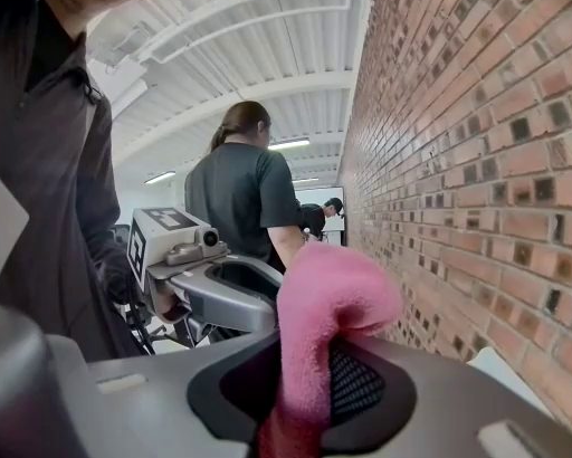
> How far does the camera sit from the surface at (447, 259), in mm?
approximately 393 millimetres
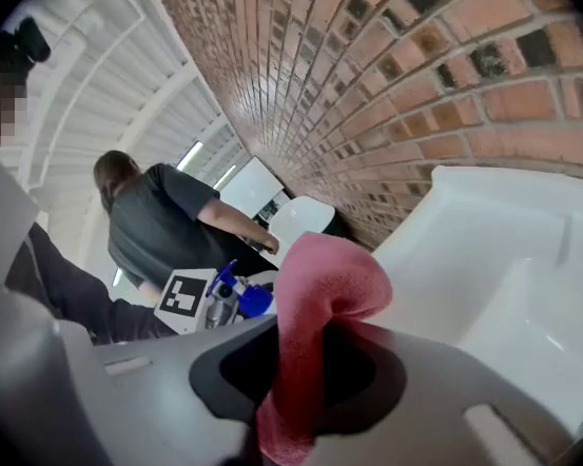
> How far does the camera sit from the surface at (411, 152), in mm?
approximately 311 millimetres
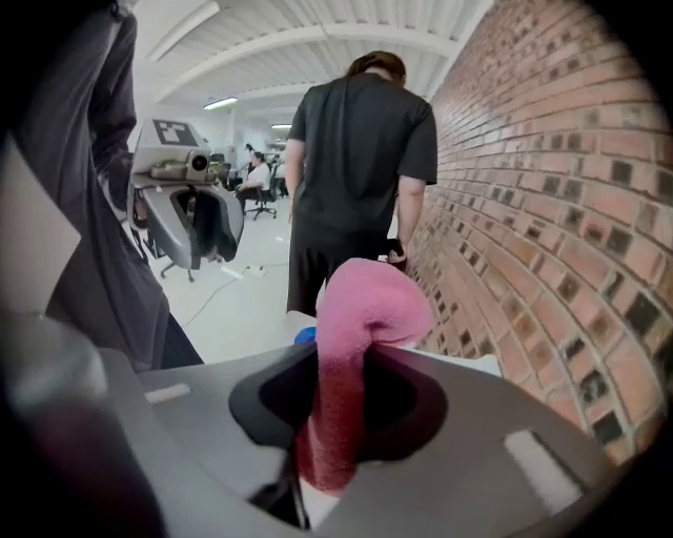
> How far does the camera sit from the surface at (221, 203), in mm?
approximately 143 millimetres
